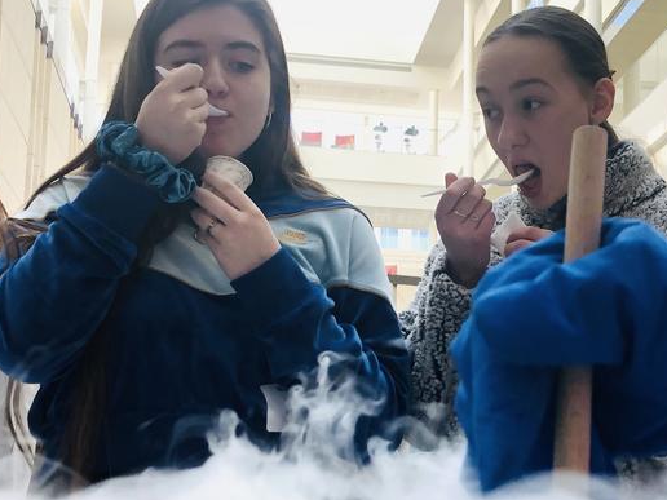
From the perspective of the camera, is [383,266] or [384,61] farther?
[384,61]

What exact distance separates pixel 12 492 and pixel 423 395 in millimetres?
745

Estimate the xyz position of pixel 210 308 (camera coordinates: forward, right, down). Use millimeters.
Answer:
(956, -100, 48)

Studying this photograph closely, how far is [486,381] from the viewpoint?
0.38m

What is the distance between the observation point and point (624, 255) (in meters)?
0.34

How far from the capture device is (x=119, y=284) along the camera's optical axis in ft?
3.11

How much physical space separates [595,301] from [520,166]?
0.86 m

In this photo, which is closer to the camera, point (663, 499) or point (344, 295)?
point (663, 499)

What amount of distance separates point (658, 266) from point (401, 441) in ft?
1.96

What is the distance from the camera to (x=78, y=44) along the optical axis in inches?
513

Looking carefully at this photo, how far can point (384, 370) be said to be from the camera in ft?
3.14

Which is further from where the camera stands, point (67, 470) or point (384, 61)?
point (384, 61)

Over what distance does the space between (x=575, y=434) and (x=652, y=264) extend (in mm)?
60

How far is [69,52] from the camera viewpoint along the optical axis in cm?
1041

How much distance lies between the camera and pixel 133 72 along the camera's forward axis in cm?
111

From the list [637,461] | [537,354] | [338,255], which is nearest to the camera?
[537,354]

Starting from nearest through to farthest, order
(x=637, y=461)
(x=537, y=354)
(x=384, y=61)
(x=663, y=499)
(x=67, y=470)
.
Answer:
(x=663, y=499) → (x=537, y=354) → (x=637, y=461) → (x=67, y=470) → (x=384, y=61)

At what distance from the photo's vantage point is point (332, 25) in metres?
17.1

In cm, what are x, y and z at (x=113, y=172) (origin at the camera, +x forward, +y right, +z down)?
(94, -17, -6)

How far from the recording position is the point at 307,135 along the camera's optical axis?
1653 centimetres

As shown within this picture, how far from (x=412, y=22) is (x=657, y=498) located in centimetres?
1706

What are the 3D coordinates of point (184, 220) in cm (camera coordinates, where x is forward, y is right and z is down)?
(100, -13, -2)

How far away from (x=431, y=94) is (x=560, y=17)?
52.1ft
